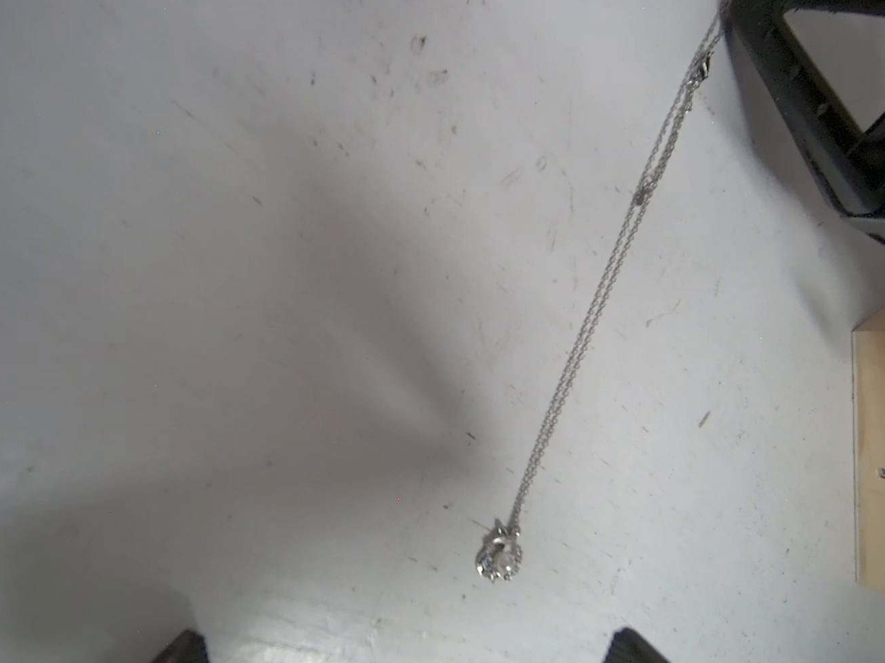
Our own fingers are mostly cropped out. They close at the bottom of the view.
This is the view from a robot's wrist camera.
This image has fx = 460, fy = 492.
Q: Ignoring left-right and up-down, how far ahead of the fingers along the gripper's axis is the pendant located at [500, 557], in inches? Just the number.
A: 1.5
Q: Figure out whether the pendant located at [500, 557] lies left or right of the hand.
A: right
